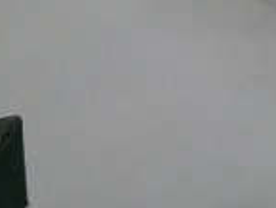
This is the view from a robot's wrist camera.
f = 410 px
[request] Which lies at a shorter distance from the camera: pixel (x=261, y=52) or pixel (x=153, y=151)?
A. pixel (x=261, y=52)
B. pixel (x=153, y=151)
[reply] B.
[request] Is the camera more than 0.07 metres away from pixel (x=198, y=199)?
A. No
B. Yes
[reply] B.
[request] How far away from the viewer does pixel (x=141, y=92) sit?
A. 0.23 metres
B. 0.34 metres
[reply] A.
[request] what depth is pixel (x=174, y=138) at
A. 0.20 metres
B. 0.40 metres
[reply] A.
[request] depth from camera for pixel (x=141, y=44)
A. 0.18 metres
B. 0.55 metres
C. 0.38 metres
D. 0.26 metres
[reply] D.
